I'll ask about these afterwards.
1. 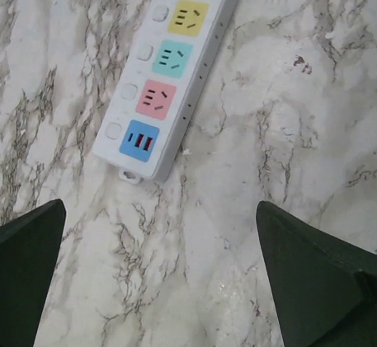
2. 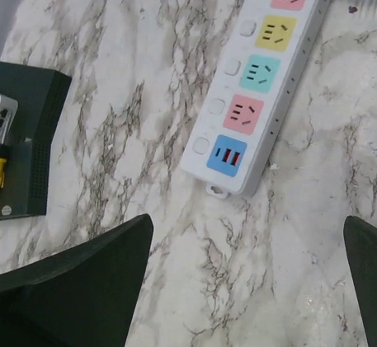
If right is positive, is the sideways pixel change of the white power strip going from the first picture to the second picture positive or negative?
positive
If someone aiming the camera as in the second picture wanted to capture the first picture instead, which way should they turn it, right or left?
right
